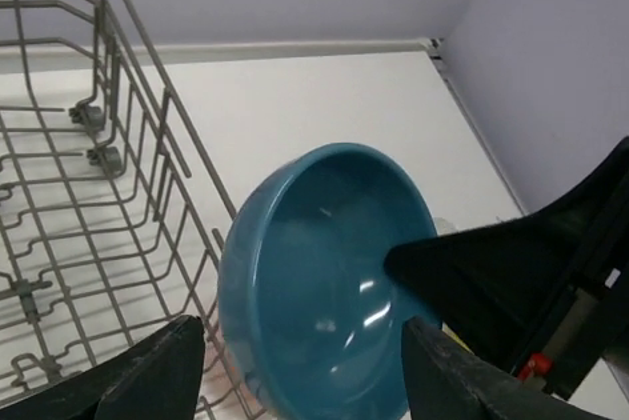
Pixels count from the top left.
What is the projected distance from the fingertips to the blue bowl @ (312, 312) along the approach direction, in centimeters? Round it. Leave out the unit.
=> 5
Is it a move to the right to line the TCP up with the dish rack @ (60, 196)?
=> no
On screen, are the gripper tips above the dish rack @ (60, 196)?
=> no
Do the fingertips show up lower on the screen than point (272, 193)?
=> yes
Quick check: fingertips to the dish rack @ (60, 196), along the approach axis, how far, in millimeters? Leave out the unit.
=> 277
